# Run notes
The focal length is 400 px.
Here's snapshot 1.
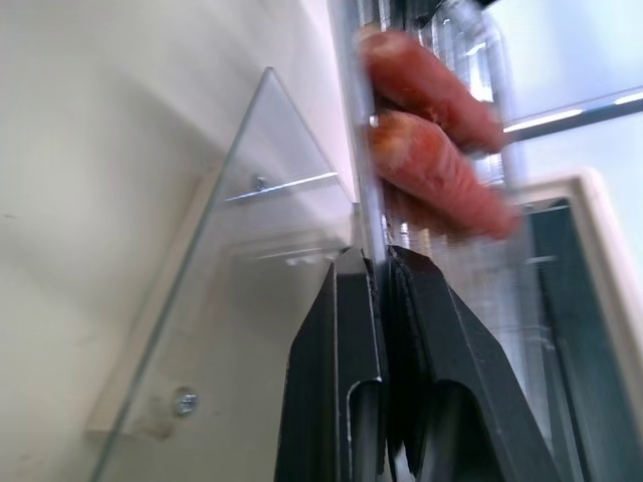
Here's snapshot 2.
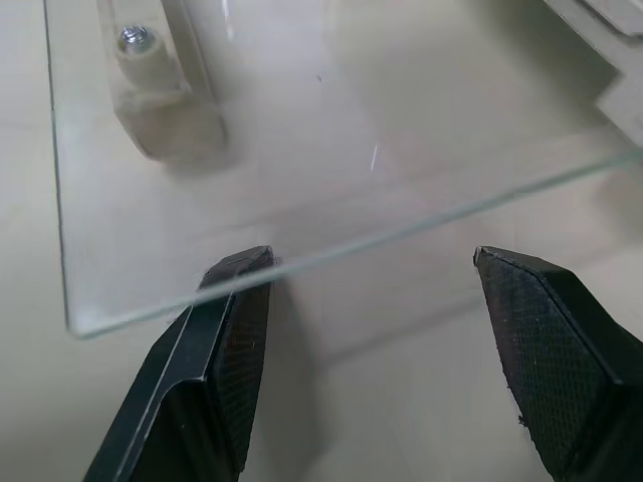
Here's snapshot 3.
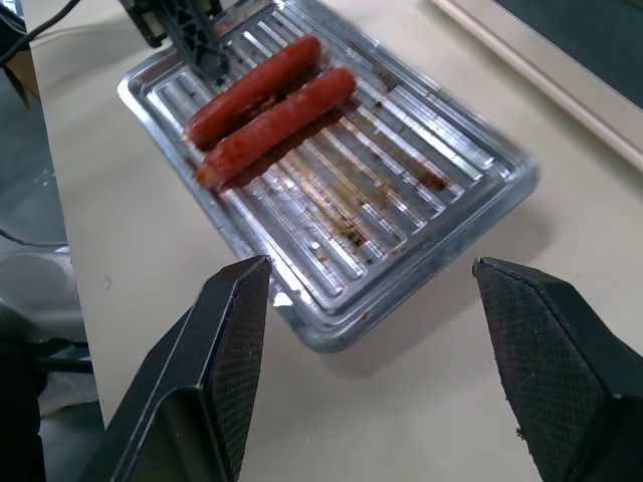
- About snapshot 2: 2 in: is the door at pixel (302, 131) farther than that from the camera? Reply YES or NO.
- YES
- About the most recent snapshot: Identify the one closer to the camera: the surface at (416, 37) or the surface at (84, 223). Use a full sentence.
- Of the surface at (416, 37) and the surface at (84, 223), the camera is closer to the surface at (84, 223).
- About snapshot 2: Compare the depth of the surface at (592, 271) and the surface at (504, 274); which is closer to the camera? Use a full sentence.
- Depth-wise, of the surface at (592, 271) and the surface at (504, 274), the nearer is the surface at (504, 274).
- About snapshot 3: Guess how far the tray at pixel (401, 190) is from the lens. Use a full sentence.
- Judging by eye, the tray at pixel (401, 190) is 9.1 in from the camera.
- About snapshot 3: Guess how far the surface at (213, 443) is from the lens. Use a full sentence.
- The range from the camera to the surface at (213, 443) is 2.4 in.
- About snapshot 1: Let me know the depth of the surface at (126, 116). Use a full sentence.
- Seen from the camera, the surface at (126, 116) lies at a depth of 7.0 in.
